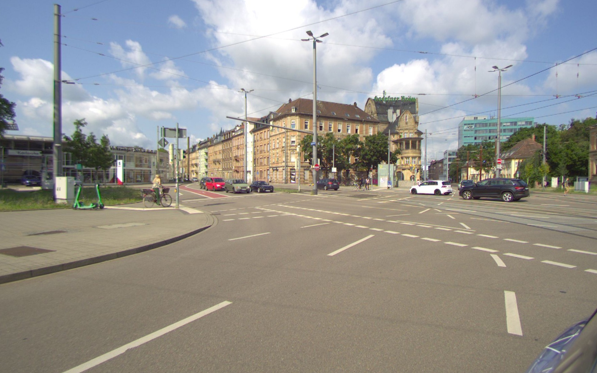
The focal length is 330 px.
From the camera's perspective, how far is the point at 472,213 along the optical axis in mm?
14979

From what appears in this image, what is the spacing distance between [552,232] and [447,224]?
9.04 ft

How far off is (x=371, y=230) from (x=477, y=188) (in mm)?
19818

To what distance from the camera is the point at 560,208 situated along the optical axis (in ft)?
60.5

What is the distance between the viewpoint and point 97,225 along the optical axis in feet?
35.2

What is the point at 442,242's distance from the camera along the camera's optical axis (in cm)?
806

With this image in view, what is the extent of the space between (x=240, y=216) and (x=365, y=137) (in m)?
65.3

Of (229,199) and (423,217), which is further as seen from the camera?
(229,199)

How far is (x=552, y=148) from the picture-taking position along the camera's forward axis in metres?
71.5

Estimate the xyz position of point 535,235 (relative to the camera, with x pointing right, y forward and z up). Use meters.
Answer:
(6.39, 9.24, -1.27)

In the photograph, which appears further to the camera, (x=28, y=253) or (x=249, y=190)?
(x=249, y=190)

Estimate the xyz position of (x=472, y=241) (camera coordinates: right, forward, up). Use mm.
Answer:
(4188, 8229, -1267)

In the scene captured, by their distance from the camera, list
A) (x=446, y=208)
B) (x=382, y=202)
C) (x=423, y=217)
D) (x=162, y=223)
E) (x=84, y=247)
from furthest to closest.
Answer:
(x=382, y=202) > (x=446, y=208) > (x=423, y=217) > (x=162, y=223) > (x=84, y=247)

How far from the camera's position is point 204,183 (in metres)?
39.0

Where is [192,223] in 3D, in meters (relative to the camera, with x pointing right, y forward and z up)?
(-3.73, 11.67, -1.27)

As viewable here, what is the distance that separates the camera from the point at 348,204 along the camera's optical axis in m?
19.7

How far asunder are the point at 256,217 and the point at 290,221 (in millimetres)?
2050

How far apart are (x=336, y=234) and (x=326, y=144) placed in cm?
5667

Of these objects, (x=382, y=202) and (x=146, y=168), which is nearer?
(x=382, y=202)

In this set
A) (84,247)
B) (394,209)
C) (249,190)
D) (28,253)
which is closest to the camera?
(28,253)

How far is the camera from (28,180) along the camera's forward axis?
161 ft

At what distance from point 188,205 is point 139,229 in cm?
1047

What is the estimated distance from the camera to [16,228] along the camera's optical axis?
32.0 feet
